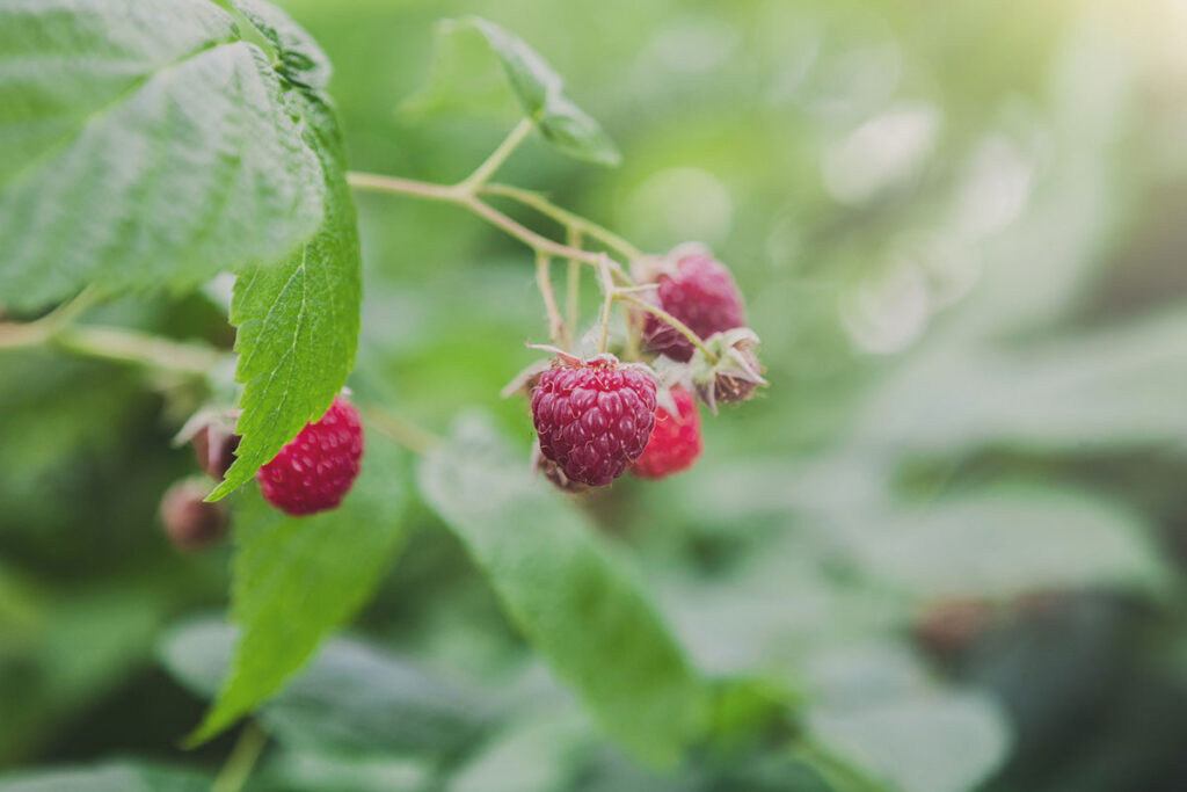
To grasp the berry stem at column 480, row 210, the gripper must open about 0.1 inches.
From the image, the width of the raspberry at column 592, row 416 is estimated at 0.7 inches.
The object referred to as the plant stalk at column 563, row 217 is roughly 1.0 inches long.
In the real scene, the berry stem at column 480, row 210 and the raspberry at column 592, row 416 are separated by 1.6 inches, point to point.
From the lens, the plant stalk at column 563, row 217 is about 8.0 inches away.
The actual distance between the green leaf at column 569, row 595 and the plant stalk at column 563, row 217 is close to 2.7 inches.
